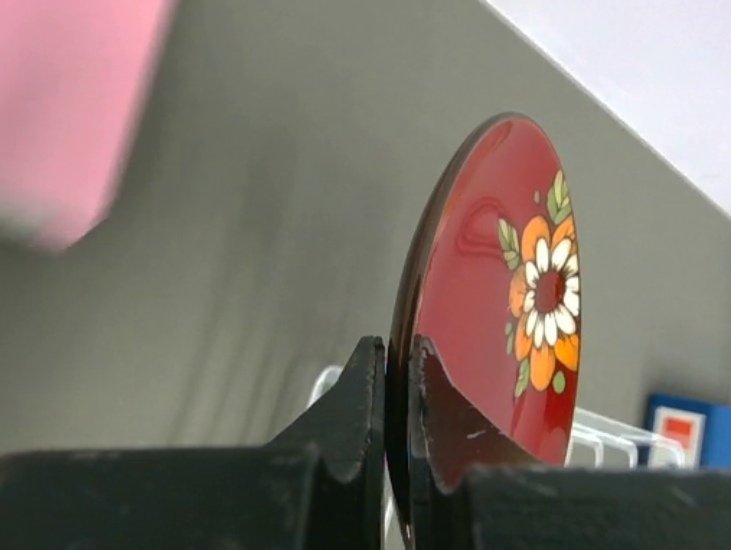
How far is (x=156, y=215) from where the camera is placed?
1.048 feet

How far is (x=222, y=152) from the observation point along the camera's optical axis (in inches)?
13.41

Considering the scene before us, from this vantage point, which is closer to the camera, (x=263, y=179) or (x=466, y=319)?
(x=466, y=319)

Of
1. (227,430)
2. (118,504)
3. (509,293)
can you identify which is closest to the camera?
(118,504)

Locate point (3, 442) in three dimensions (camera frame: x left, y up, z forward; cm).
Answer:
(17.5, -8.1, 27.9)

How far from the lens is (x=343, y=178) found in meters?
0.390

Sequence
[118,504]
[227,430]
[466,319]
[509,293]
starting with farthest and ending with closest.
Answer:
1. [227,430]
2. [509,293]
3. [466,319]
4. [118,504]

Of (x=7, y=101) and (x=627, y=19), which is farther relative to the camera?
(x=627, y=19)

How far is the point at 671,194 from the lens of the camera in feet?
2.157

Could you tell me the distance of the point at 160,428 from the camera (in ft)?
1.053

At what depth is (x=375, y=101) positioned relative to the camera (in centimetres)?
40.5

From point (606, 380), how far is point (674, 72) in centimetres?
30.8

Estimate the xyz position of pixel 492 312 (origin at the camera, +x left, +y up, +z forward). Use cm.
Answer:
(-4.5, -1.3, 19.5)

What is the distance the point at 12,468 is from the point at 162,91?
321mm

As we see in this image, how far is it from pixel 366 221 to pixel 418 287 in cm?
28.1

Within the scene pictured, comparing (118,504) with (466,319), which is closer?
(118,504)

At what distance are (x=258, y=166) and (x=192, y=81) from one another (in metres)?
0.061

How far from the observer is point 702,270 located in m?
0.708

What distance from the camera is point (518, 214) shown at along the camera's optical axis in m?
0.199

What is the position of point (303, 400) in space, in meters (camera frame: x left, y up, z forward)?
(0.040, -0.083, 0.373)

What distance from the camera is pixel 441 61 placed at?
0.442 meters

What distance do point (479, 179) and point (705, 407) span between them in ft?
1.790

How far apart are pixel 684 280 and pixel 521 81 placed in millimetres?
361
